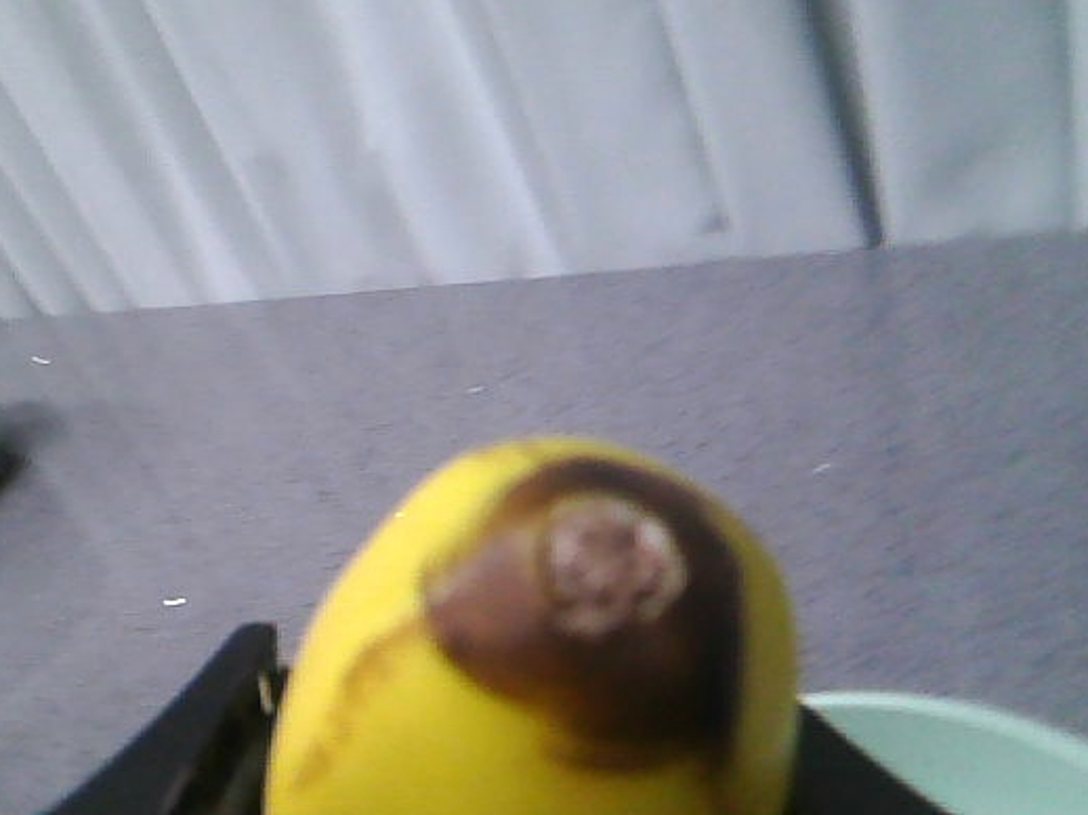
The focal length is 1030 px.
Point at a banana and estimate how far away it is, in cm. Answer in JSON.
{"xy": [536, 727], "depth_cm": 6.4}
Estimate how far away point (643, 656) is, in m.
0.064
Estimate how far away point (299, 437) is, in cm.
73.0
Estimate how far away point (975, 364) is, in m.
0.514
